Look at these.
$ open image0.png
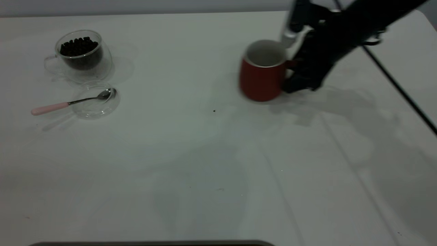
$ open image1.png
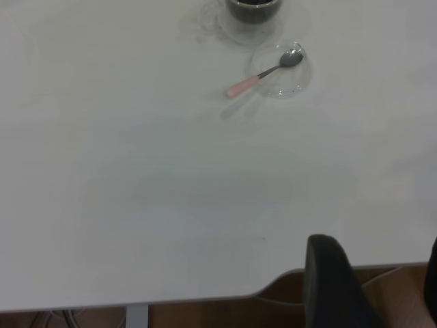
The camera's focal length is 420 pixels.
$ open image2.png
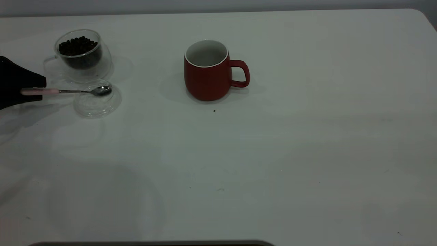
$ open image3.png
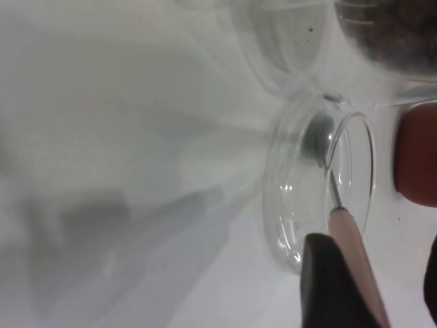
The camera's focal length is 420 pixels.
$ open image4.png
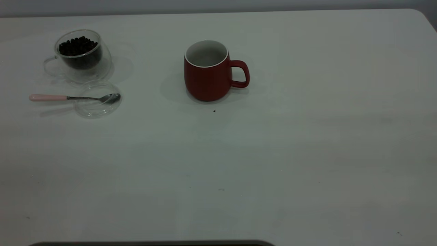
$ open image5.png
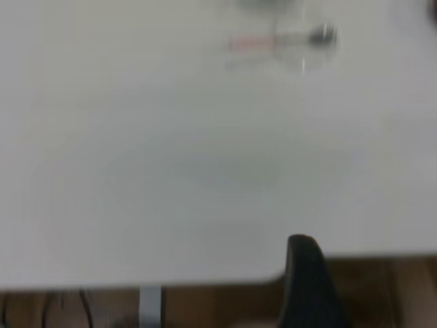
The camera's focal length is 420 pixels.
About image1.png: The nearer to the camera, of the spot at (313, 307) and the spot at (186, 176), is the spot at (313, 307).
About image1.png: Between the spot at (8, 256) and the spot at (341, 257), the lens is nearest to the spot at (341, 257).
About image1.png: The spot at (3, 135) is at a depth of 53 cm.
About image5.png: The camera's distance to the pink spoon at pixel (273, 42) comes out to 55 cm.
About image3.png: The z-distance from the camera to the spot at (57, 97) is 10 cm.
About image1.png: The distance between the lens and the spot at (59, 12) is 62 cm.
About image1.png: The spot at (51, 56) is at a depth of 58 cm.
